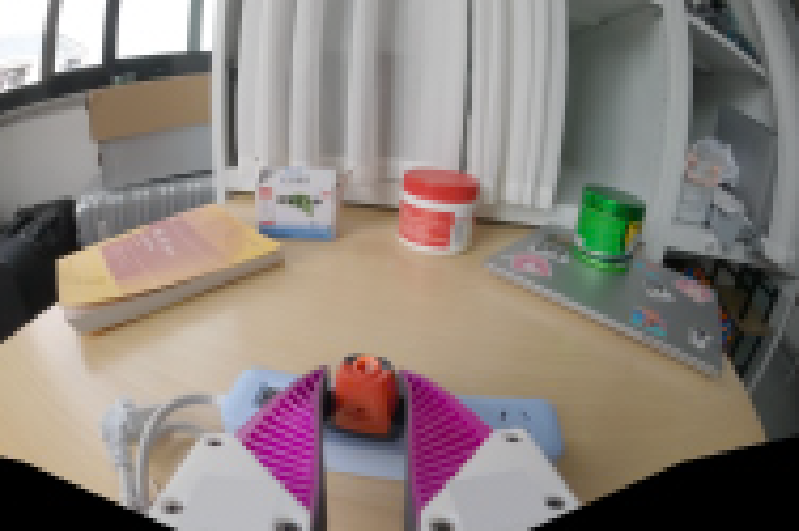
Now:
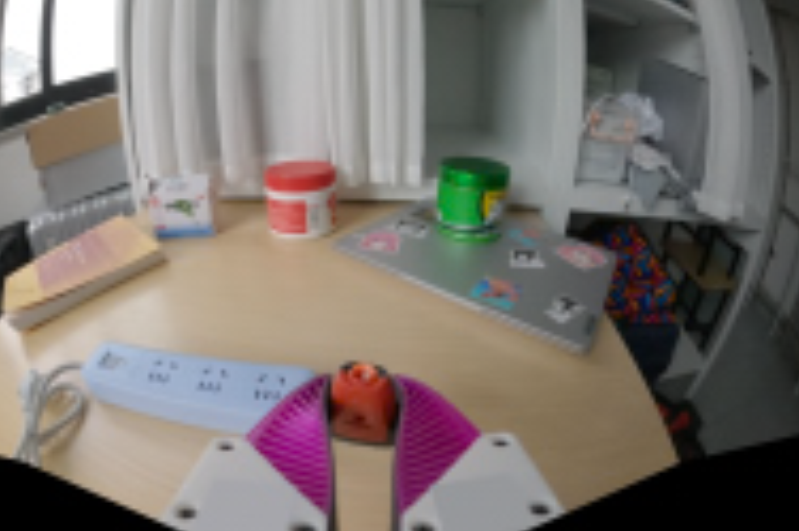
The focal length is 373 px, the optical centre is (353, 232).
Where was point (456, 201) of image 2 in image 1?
[598, 229]
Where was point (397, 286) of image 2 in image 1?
[558, 312]
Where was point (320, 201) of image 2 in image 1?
[467, 215]
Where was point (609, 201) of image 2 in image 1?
[696, 241]
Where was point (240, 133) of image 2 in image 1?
[367, 131]
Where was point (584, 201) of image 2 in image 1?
[678, 240]
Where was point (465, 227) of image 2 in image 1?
[604, 255]
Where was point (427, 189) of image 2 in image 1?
[553, 214]
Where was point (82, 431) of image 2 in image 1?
hidden
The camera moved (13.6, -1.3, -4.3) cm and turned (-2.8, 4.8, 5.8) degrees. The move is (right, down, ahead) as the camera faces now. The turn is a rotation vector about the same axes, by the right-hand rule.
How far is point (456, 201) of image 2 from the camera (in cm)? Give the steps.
In image 1: (598, 229)
Lens distortion: too large to triangulate
Depth by eye ≈ 43.1 cm
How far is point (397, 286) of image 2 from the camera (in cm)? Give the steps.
In image 1: (558, 312)
Lens distortion: too large to triangulate
Depth by eye ≈ 38.6 cm
